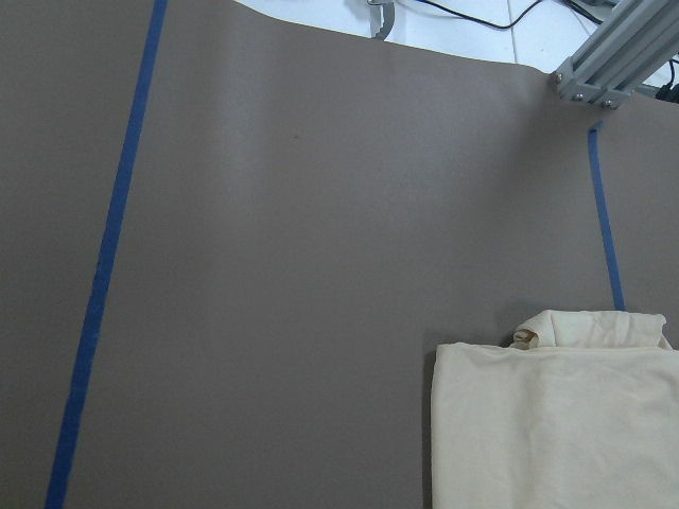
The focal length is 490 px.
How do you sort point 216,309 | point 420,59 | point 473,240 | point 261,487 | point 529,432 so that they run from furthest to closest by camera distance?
point 420,59
point 473,240
point 529,432
point 216,309
point 261,487

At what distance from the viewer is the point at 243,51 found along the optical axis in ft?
1.327

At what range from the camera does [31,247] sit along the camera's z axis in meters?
0.314

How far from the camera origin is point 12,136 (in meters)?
0.335

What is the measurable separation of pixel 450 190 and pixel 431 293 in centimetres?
9.3

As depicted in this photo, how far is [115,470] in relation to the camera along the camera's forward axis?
28.3 centimetres

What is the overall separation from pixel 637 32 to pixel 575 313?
0.772ft

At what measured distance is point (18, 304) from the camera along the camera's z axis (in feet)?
0.987

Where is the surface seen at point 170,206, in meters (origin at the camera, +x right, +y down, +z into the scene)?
(-0.119, -0.036, 0.345)

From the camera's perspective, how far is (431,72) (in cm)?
44.6

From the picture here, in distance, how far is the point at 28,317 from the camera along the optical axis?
0.984 ft

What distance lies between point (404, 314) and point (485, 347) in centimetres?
6.5

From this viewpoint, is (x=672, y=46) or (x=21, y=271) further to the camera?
(x=672, y=46)

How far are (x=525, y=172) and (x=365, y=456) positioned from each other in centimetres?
27.6

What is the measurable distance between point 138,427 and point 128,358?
0.137 feet

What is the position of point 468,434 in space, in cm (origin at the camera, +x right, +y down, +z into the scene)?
(8.8, 12.1, 33.7)

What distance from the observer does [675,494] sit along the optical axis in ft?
1.165

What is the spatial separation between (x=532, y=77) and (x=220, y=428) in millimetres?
415

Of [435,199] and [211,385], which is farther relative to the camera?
[435,199]

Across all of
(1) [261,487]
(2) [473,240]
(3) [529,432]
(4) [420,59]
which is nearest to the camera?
(1) [261,487]

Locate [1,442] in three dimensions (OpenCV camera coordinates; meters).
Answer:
(-0.190, 0.104, 0.274)

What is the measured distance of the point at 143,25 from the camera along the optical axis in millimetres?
390

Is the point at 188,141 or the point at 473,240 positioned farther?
the point at 473,240
